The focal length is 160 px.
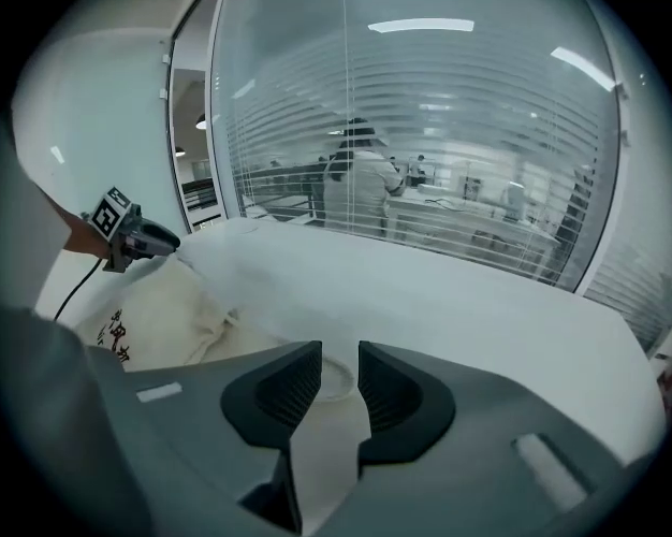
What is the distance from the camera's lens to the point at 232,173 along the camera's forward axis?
18.92 inches

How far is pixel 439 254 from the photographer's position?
0.285 metres

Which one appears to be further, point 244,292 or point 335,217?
point 335,217

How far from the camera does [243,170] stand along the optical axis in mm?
450

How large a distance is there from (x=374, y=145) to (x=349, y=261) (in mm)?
225

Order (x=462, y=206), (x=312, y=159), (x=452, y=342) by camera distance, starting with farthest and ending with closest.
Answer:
1. (x=312, y=159)
2. (x=462, y=206)
3. (x=452, y=342)

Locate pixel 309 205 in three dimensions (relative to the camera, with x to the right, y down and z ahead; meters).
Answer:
(-0.067, -0.158, 0.391)

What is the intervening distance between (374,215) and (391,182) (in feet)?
0.246

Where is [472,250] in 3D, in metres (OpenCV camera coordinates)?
(0.258, -0.032, 0.251)

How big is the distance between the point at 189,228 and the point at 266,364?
1.619 m

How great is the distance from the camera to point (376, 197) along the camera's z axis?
0.303 m

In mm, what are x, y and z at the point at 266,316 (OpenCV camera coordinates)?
(-89, 62, 196)

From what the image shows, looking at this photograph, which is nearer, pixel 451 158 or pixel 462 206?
pixel 451 158

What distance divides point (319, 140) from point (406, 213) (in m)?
0.245

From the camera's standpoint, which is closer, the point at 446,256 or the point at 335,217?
the point at 446,256

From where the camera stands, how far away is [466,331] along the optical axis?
0.515 feet

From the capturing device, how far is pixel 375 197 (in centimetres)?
30.3

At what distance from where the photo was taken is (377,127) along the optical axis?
23.5 centimetres

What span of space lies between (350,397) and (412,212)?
0.304 m

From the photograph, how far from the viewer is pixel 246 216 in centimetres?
54.3

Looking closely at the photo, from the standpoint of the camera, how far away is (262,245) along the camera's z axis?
35.2cm

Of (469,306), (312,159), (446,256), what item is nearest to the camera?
(469,306)

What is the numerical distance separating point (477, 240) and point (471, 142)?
171mm
